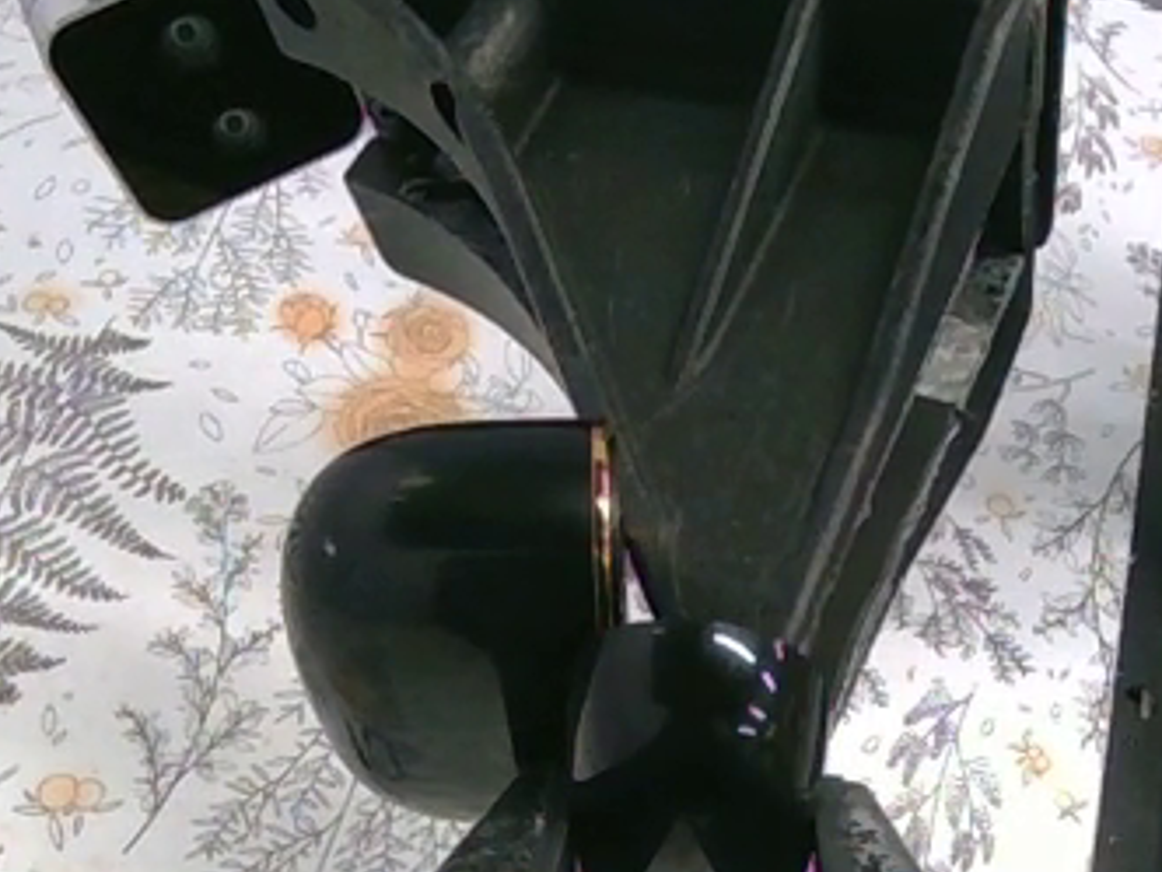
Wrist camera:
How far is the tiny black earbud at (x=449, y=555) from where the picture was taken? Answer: About 0.124 m from the camera.
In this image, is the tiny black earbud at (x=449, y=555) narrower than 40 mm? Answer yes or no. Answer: Yes.
